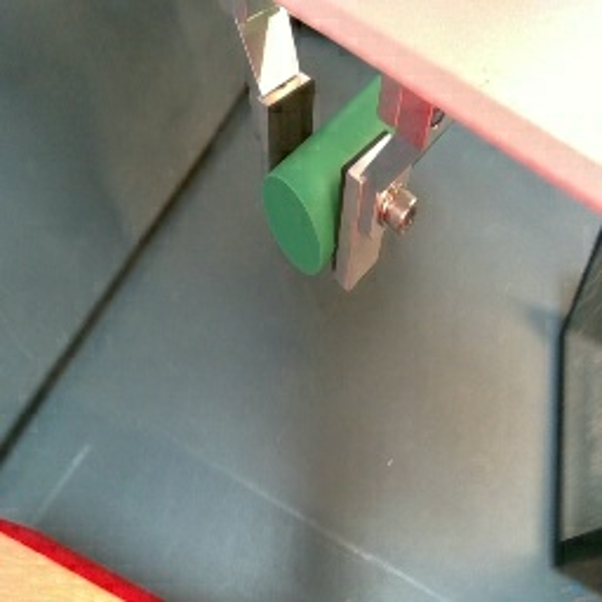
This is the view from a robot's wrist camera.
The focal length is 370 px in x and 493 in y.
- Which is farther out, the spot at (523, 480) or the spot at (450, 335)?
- the spot at (450, 335)
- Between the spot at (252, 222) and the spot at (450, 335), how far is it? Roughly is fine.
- 112 millimetres
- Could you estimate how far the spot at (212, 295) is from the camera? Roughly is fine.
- 186 millimetres
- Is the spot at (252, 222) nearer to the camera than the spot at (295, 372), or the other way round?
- the spot at (295, 372)
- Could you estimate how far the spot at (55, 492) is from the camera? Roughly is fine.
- 147 millimetres
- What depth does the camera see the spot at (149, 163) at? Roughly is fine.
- 199 millimetres
